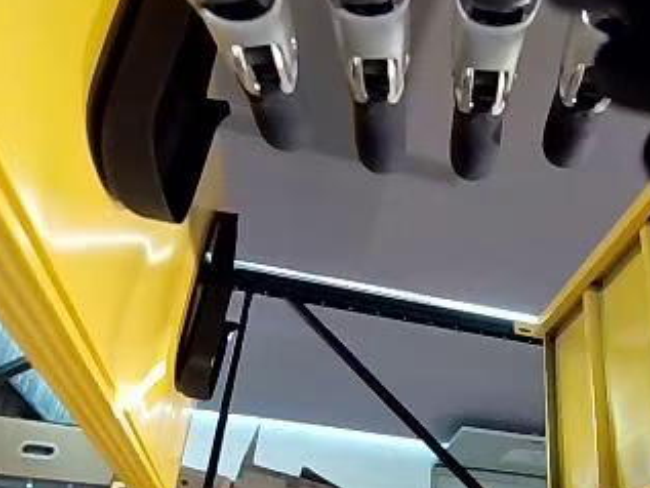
the surface at (105, 48) or the surface at (115, 380) in front: The surface at (105, 48).
the surface at (124, 50) camera range: 47.3 cm.
Distance (the surface at (105, 48), the surface at (64, 238)): 12.0 cm.
the surface at (50, 462) camera range: 155.7 cm.
the surface at (575, 126) depth estimate: 17.4 cm.
